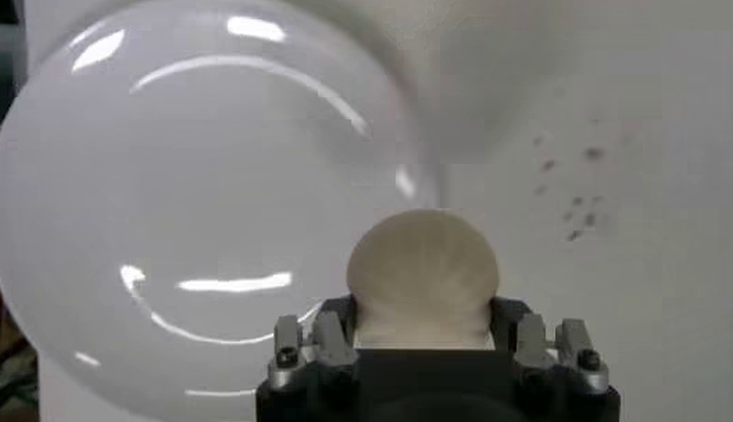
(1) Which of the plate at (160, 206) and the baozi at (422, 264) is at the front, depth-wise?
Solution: The baozi, by the look of it.
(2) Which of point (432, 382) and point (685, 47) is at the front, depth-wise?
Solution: Point (432, 382), by the look of it.
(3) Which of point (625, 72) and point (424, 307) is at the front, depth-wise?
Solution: Point (424, 307), by the look of it.
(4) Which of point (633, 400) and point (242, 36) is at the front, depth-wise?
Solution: Point (242, 36), by the look of it.
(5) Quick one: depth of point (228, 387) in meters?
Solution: Roughly 0.374 meters.
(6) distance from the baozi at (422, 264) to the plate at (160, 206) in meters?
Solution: Close to 0.237 meters.
